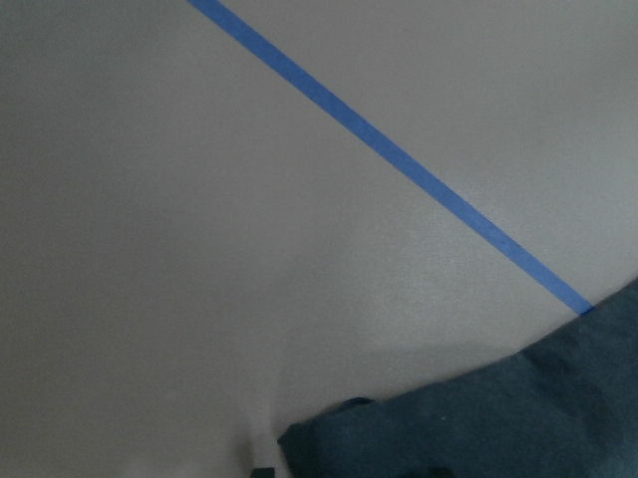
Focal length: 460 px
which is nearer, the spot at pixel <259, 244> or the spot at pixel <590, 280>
The spot at pixel <259, 244> is nearer.

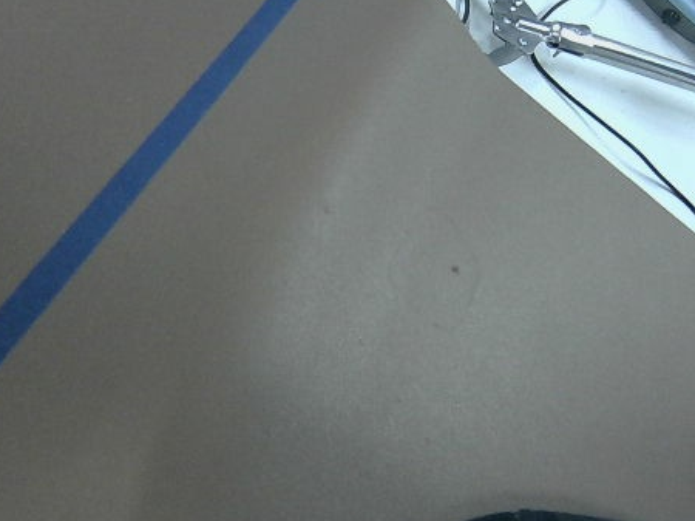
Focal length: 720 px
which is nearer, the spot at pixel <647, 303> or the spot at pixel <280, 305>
The spot at pixel <280, 305> is nearer.

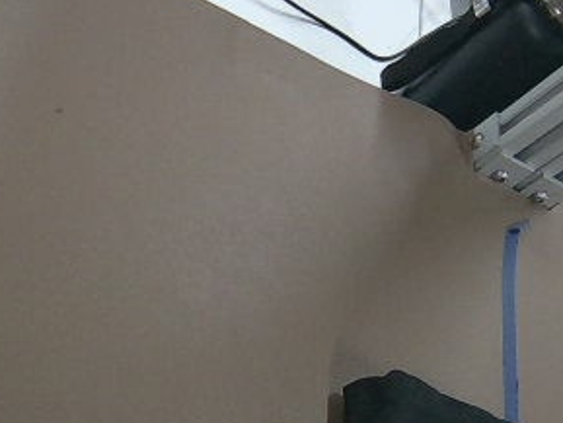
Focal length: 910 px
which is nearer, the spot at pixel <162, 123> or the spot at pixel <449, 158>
The spot at pixel <162, 123> is nearer.

